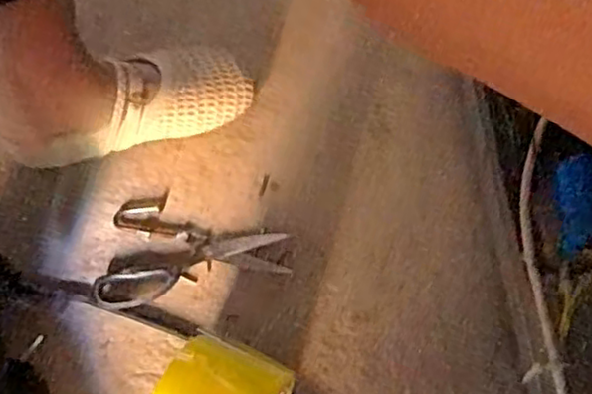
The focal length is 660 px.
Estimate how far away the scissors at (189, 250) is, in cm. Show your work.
Opposite edges: (94, 279), (289, 236)
Actual span across the view ≈ 19.2 cm
Span in the image = sqrt((289 - 94)^2 + (279 - 236)^2) = 200 px
Distance = focal length * actual span / span in the image = 660 * 19.2 / 200 = 63.4 cm
